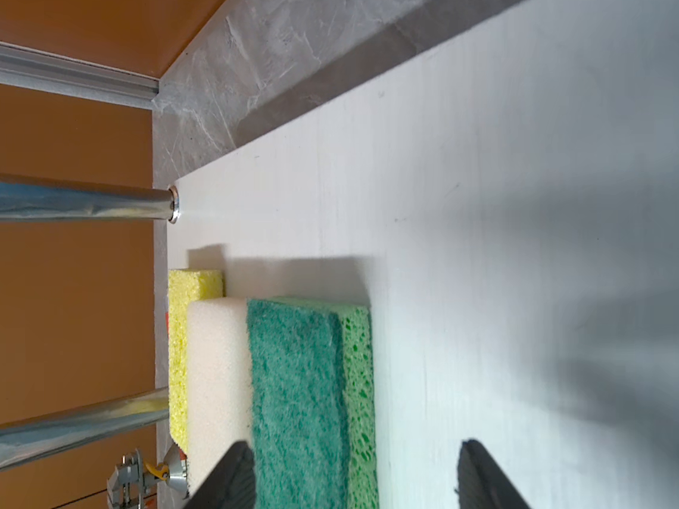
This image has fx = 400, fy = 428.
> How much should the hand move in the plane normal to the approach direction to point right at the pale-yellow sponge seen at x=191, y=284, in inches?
left by 4.5 in; down by 2.4 in
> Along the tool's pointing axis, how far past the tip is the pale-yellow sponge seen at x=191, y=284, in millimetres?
166 mm
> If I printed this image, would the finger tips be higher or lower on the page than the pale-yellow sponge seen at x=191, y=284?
lower
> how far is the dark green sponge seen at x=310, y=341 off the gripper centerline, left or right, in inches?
left by 0.8 in
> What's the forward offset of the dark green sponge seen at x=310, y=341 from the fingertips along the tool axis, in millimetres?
64 mm
